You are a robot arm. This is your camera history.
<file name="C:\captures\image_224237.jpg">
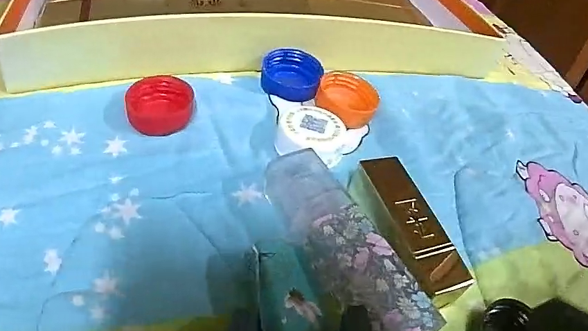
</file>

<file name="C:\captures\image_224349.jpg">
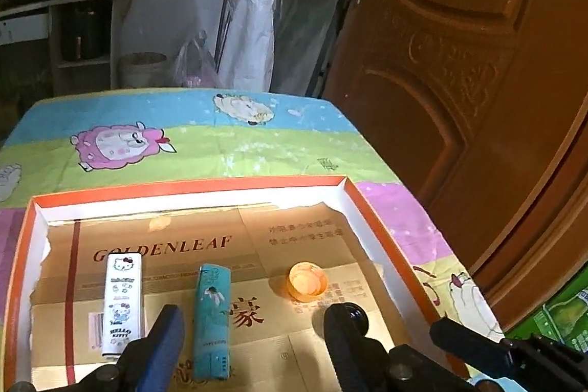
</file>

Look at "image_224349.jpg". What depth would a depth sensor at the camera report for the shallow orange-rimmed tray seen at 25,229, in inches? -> 7.6 in
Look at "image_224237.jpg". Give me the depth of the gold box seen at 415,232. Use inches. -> 5.6 in
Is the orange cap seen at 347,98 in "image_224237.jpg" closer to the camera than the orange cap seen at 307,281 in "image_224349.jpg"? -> Yes
